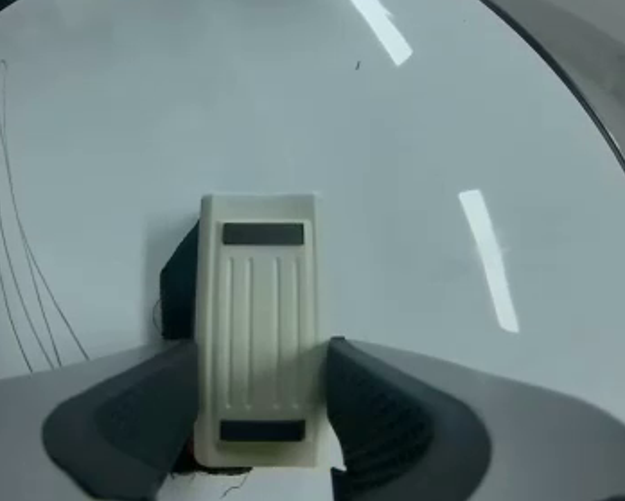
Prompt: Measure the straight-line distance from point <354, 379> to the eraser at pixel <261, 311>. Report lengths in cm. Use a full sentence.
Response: The direct distance between point <354, 379> and the eraser at pixel <261, 311> works out to 3.9 centimeters.

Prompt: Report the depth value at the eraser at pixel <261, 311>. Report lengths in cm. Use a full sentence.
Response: From where the picture was taken, the eraser at pixel <261, 311> is about 9.8 centimeters away.

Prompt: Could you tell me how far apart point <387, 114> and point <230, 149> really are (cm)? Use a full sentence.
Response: Point <387, 114> and point <230, 149> are 9.6 centimeters apart.

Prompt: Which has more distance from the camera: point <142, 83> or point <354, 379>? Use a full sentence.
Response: Between point <354, 379> and point <142, 83>, the greater distance from the camera belongs to point <142, 83>.

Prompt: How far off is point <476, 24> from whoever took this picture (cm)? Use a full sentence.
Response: From the lens, point <476, 24> is about 19.7 centimeters away.

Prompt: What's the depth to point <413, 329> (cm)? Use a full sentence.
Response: As far as I can tell, point <413, 329> is 12.8 centimeters from the camera.

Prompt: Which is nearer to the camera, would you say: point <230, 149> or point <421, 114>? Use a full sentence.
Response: Looking at point <230, 149> and point <421, 114>, what sits nearer the lens is point <230, 149>.

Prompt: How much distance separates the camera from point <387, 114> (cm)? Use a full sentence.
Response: The picture puts point <387, 114> at a depth of 15.2 centimeters.

